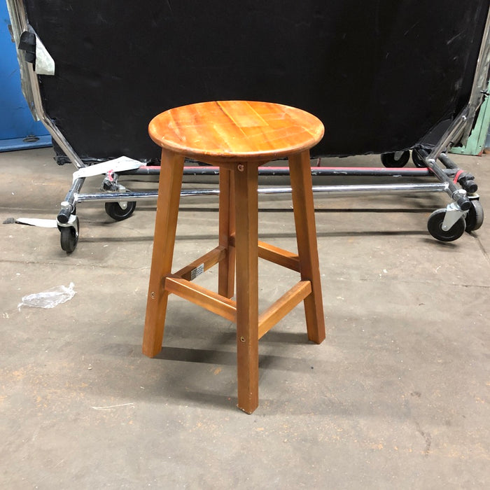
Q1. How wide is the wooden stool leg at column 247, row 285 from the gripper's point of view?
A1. That'd be about 4 centimetres.

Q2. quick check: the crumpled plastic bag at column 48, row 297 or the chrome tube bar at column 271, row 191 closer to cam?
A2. The crumpled plastic bag, by the look of it.

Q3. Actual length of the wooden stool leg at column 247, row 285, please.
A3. Roughly 46 centimetres.

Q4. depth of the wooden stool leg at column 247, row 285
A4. It's 132 centimetres away.

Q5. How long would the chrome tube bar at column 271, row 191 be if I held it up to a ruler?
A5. Looks like 104 centimetres.

